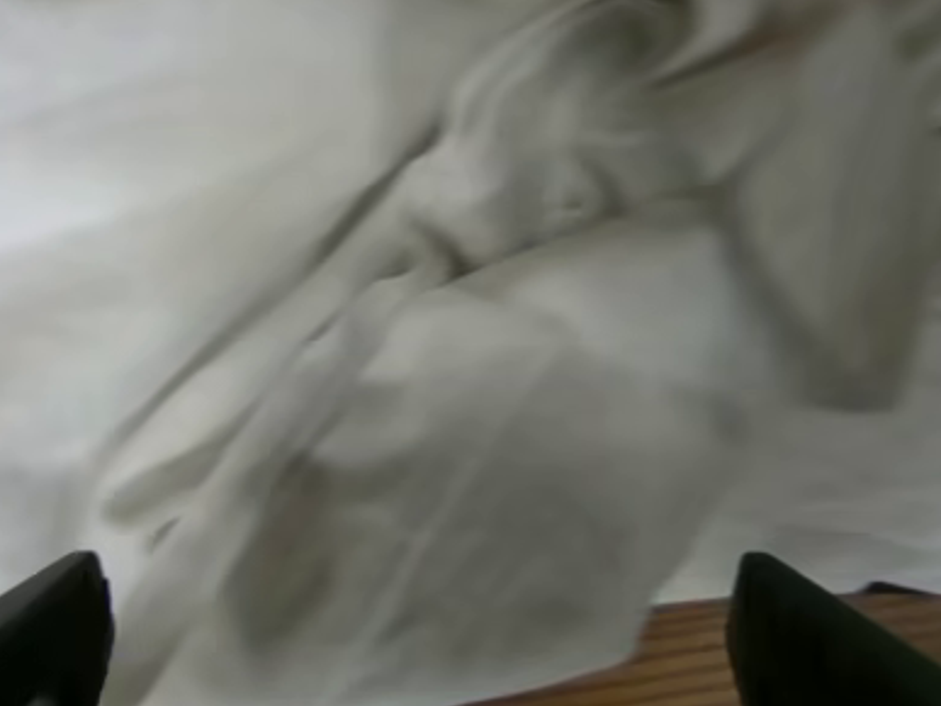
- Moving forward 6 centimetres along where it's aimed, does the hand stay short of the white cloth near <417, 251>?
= yes
